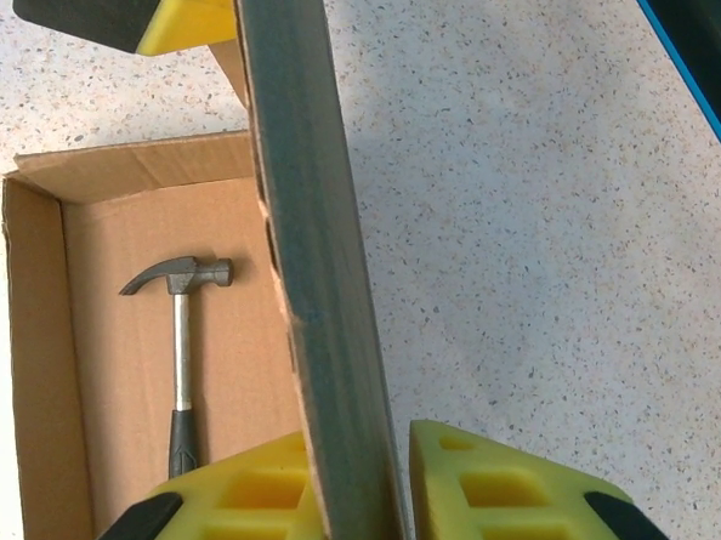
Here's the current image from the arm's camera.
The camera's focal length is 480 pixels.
Report the distance the box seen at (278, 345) lies ahead of the fingertips along the gripper's heading. Answer in centimetres. Use a full sentence.
Answer:
The approach-axis offset between the TCP and the box is 17.5 centimeters.
The hammer — depth in centimetres? Use a full sentence.
Answer:
In camera coordinates, the hammer has a depth of 28.5 centimeters.
Could you tell me how far to the left or right the box is from the fingers in centimetres? Use a full sentence.
Answer:
With respect to the gripper tips, the lateral displacement of the box is 6.1 centimeters to the left.
The blue edge strip sits on which side of the fingers, left or right? Use a full sentence.
Answer:
The blue edge strip is positioned to the gripper's right.
how much further does the gripper need to advance to be level with the blue edge strip
Answer in centimetres. Use a full sentence.
Answer:
Projected onto the approach axis, the distance from the fingertips to the blue edge strip comes to 32.9 centimeters.
The hammer - right of the hand or not? Reply YES or NO.
Answer:
NO
